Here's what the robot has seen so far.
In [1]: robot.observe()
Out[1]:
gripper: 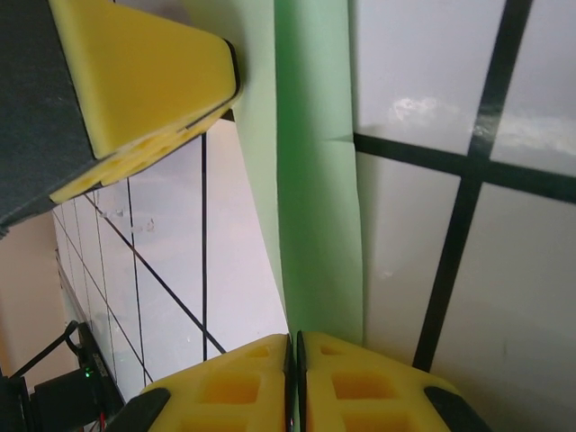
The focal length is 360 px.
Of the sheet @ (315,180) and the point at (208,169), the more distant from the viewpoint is the point at (208,169).
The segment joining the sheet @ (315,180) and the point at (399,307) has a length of 3.5 centimetres.
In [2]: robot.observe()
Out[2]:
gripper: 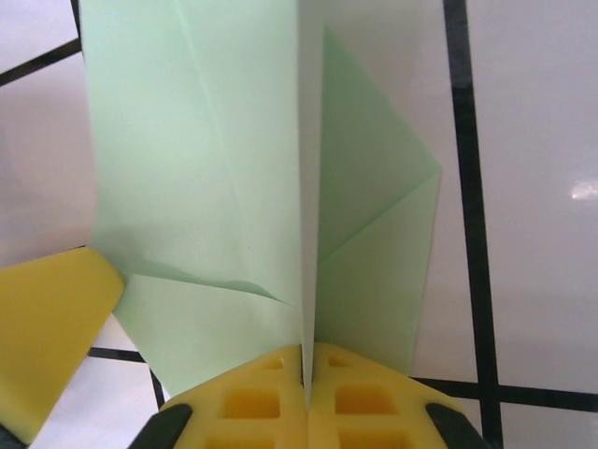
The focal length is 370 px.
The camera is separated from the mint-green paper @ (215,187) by 9.7 centimetres.
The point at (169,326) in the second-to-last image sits 20.8 centimetres from the camera.
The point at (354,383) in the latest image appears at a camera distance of 7.0 centimetres.
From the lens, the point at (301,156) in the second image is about 8.6 centimetres away.
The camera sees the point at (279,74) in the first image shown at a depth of 8.6 centimetres.
